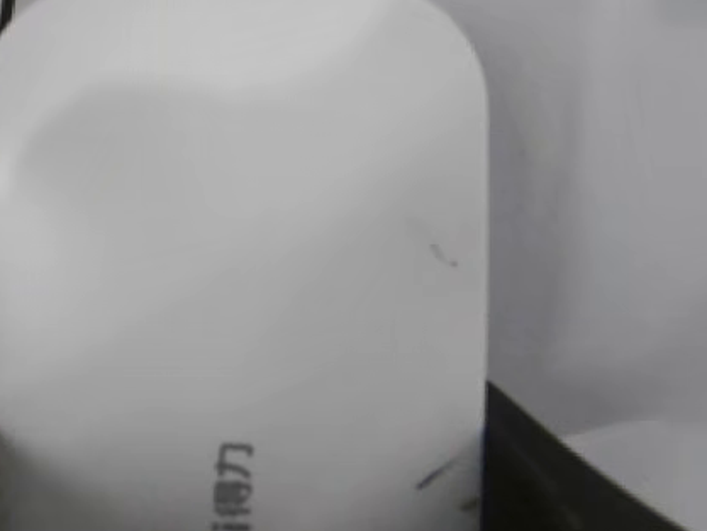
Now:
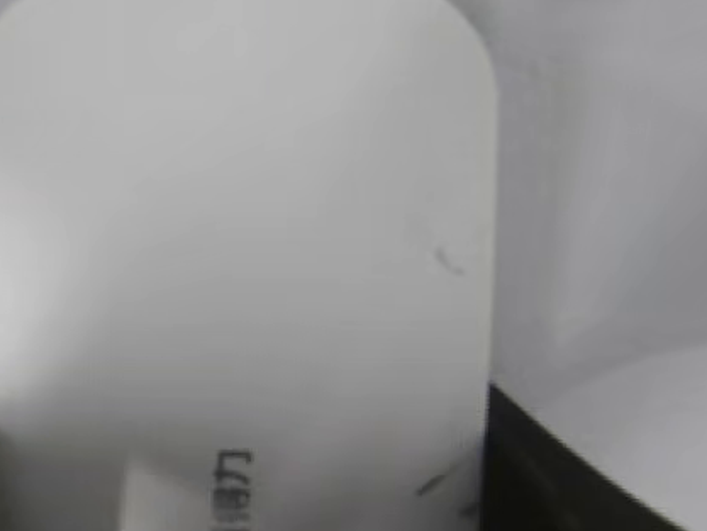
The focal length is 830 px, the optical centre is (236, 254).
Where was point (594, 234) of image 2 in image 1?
out of view
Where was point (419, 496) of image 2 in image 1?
moved
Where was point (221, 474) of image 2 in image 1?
moved
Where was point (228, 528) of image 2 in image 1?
moved
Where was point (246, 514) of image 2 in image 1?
moved
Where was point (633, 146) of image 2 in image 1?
out of view
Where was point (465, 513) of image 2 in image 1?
moved
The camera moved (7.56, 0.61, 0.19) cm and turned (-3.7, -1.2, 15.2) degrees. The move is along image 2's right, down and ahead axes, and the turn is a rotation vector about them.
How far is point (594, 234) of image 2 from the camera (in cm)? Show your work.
Same point in image 1: out of view, so can't triangulate
Depth ~ 12.9 cm
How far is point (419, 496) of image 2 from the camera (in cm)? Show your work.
Same point in image 1: it moved, so can't triangulate
Depth ~ 10.0 cm
